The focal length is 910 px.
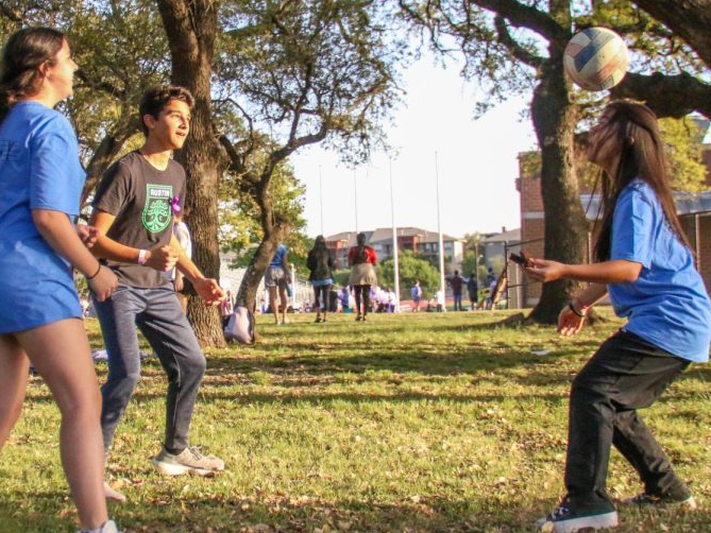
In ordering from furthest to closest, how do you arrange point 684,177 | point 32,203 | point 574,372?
point 684,177
point 574,372
point 32,203

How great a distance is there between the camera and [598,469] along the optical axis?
382 cm

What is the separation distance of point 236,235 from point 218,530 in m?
44.9

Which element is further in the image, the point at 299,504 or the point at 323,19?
the point at 323,19

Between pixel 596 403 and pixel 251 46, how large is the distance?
15.3m

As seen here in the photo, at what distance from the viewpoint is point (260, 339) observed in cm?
1327

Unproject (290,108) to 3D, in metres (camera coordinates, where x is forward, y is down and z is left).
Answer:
(19.66, -3.40, 1.40)

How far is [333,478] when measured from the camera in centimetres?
486

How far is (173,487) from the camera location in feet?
15.1

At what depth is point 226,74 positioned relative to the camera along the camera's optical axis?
1921 cm

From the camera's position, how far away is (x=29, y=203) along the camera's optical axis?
313cm

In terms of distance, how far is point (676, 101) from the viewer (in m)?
11.8

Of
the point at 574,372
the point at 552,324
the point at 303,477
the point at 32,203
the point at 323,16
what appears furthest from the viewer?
the point at 323,16

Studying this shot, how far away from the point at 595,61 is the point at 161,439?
4752 millimetres

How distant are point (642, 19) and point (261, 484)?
498 inches

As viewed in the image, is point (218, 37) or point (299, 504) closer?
point (299, 504)

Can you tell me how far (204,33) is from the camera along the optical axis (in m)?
11.8

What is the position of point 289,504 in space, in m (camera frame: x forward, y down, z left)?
(4.35, 1.14, 0.32)

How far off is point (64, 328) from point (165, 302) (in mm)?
1496

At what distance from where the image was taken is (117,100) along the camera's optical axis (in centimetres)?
1988

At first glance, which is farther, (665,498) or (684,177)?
(684,177)

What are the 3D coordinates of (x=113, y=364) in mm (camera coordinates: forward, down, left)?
(4404, 479, 1180)

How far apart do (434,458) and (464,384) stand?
295 cm
